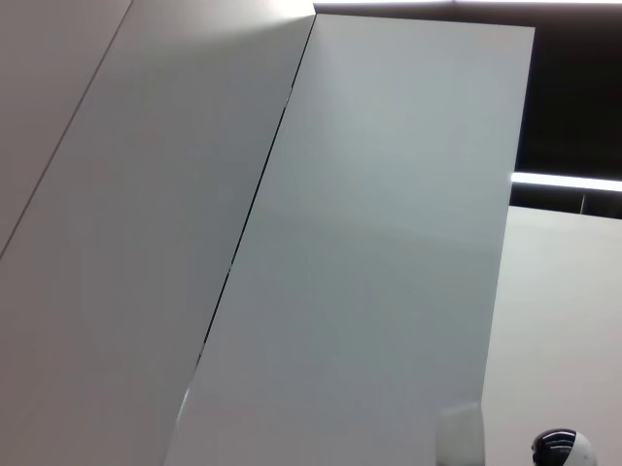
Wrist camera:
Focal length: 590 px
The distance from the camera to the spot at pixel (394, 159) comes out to 37.8 inches.
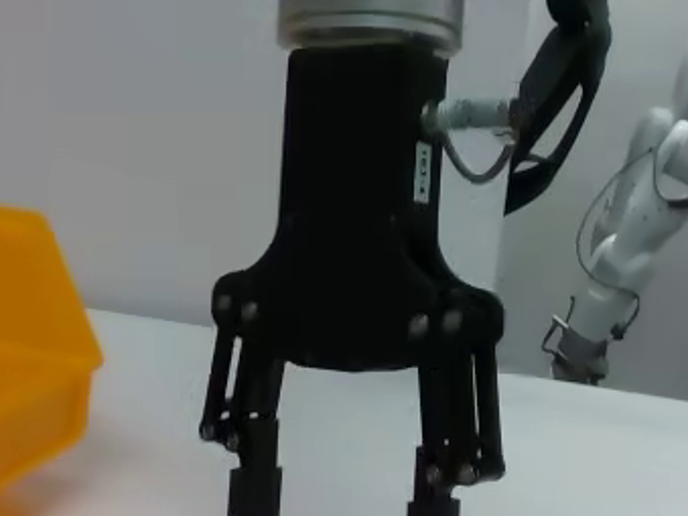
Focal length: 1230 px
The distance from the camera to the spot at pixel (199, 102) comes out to 32.6 inches.
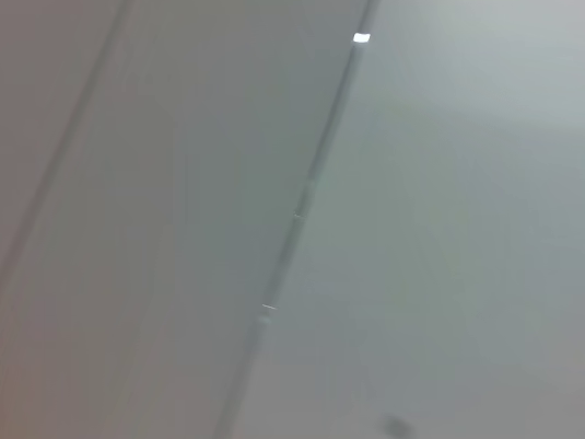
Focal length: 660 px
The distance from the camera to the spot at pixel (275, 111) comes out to 30.0 inches.
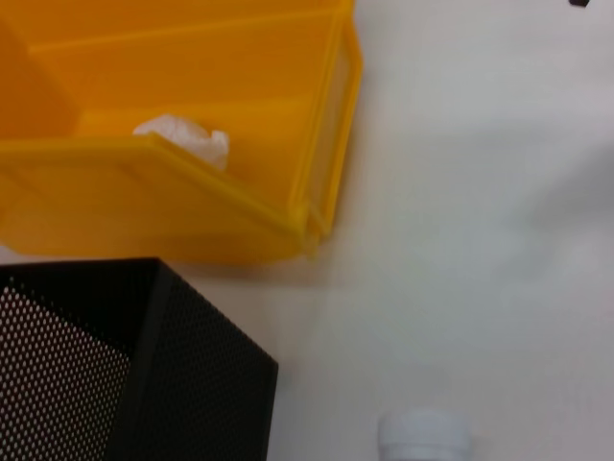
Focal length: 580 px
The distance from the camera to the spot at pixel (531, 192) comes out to 10.9 inches.
